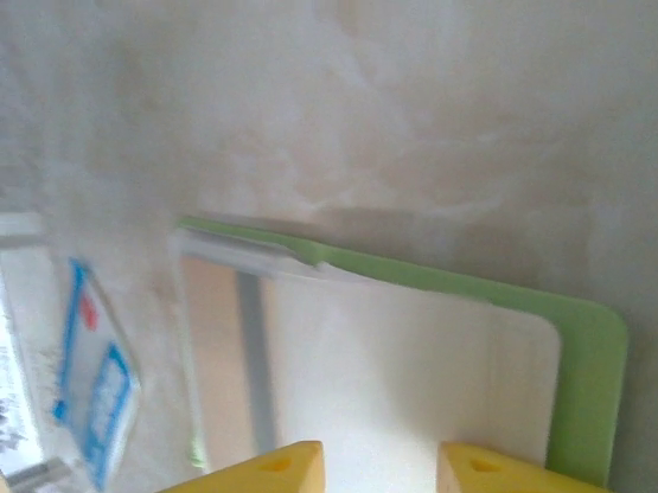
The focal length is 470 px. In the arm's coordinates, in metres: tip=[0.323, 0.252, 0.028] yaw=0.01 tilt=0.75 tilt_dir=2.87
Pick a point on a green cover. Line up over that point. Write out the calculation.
Green cover: at (594, 332)
Where the gripper would land: (425, 435)
Gap right in the picture ≈ 0.031 m
Gap up in the picture ≈ 0.030 m
Picture right, in the arm's axes = (cos(yaw), sin(yaw)) = (cos(0.01), sin(0.01)) = (1.000, 0.010)
Picture up, in the arm's axes = (-sin(yaw), cos(yaw)) = (-0.010, 1.000)
Move = gap right · picture right + gap up · picture up = 0.031 · (1.000, 0.010) + 0.030 · (-0.010, 1.000) = (0.031, 0.030) m
Target = tip + move = (0.323, 0.252) + (0.031, 0.030) = (0.354, 0.282) m
Distance to move = √(0.031² + 0.030²) = 0.043 m
Lined up before moving (within 0.02 m)? 0.043 ≥ 0.02, so no
